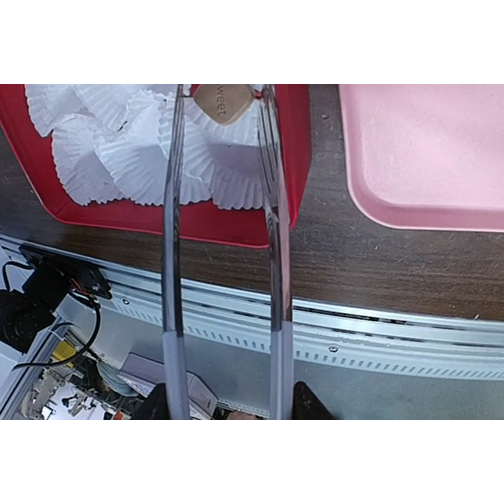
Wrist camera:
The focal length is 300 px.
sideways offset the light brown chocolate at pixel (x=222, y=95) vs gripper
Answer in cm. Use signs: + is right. -0.4
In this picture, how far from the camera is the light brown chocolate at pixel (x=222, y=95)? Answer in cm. 13.7
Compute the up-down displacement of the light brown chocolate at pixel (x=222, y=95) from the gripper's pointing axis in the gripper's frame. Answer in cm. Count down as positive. -9.5
